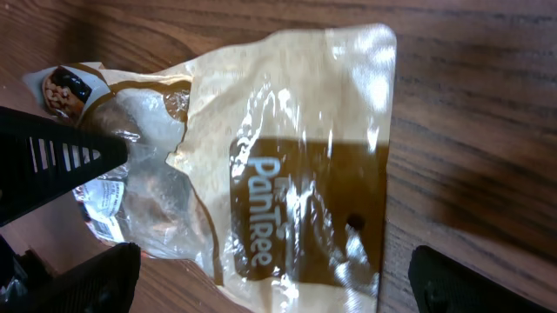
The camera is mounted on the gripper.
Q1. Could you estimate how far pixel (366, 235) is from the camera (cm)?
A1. 12.2

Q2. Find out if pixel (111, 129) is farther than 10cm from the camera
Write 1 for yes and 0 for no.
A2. 1

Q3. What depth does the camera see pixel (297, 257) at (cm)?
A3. 13.4

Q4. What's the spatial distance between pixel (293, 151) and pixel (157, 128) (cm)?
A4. 8.8

